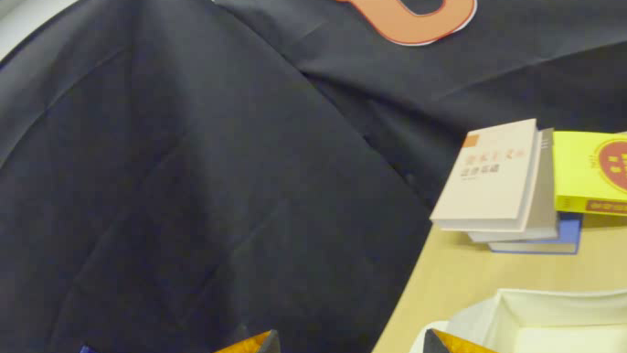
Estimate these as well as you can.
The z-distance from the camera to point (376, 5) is 62.6 centimetres.
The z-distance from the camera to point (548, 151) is 42.0 centimetres.
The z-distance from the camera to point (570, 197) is 30.0 centimetres.
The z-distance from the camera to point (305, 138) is 87.8 centimetres.
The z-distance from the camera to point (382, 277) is 95.0 centimetres.
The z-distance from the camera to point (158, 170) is 69.1 centimetres.
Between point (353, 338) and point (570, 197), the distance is 87.6 centimetres.
